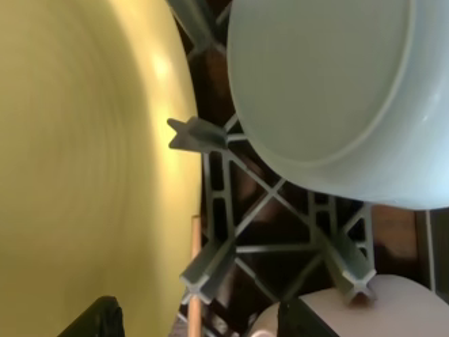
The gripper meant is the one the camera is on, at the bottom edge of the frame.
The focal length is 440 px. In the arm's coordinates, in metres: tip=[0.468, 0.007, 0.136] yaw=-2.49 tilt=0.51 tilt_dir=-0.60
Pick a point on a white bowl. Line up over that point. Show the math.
White bowl: pixel (421, 27)
Where the gripper would land: (222, 264)
Offset right in the image ≈ 0.052 m
Offset up in the image ≈ 0.068 m
Image right, in the arm's axes = (cos(yaw), sin(yaw)) = (cos(-2.49), sin(-2.49)) = (-0.795, -0.606)
Image up, in the arm's axes = (-sin(yaw), cos(yaw)) = (0.606, -0.795)
Move = offset right · image right + offset up · image up = 0.052 · (-0.795, -0.606) + 0.068 · (0.606, -0.795) = (0.000, -0.086) m
Goal = tip + move = (0.468, 0.007) + (0.000, -0.086) = (0.468, -0.079) m
Distance to move = √(0.000² + (-0.086)²) = 0.086 m
Already lined up (within 0.02 m)? 0.086 ≥ 0.02, so no
